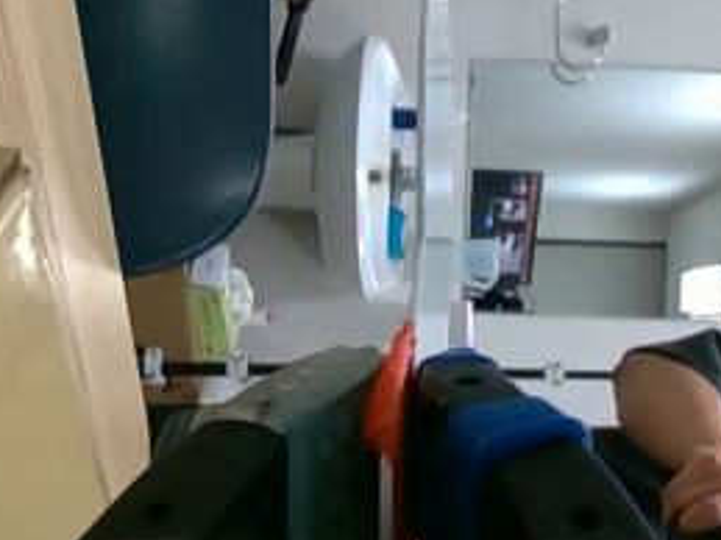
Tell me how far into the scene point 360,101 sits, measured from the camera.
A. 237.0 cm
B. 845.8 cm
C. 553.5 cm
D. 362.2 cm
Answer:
A. 237.0 cm
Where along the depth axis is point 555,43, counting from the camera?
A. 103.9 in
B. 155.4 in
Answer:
A. 103.9 in
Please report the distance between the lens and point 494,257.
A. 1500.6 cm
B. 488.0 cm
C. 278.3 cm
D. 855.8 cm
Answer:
C. 278.3 cm
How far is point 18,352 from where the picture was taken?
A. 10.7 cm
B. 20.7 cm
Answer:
B. 20.7 cm
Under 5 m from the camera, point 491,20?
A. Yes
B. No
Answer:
A. Yes
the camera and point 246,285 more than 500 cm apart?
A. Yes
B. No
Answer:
B. No
